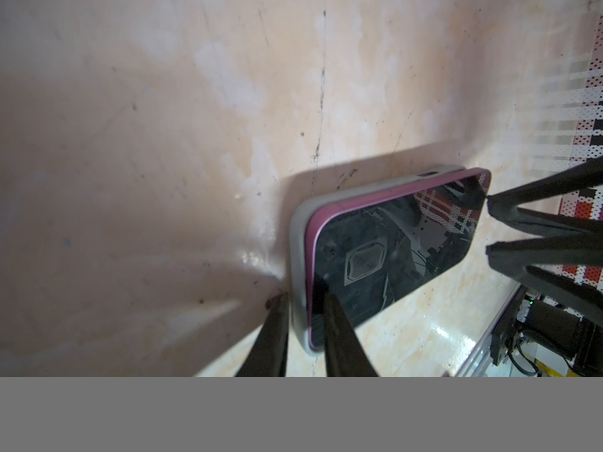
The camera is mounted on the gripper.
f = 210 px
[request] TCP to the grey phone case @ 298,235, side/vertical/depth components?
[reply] You'd move 0.2 centimeters to the left, 3.2 centimeters up and 0.8 centimeters forward.
